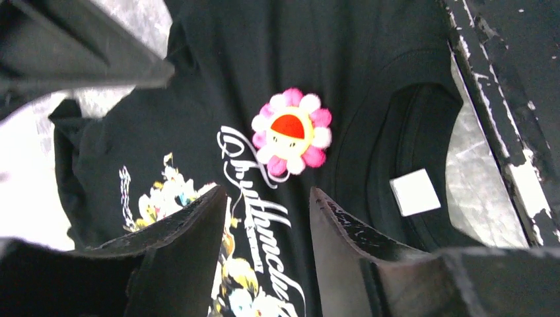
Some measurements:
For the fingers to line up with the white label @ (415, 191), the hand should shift 10 cm to the right.
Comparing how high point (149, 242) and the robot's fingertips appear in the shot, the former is lower.
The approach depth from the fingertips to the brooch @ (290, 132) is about 8 cm.
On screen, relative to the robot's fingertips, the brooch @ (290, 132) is higher.
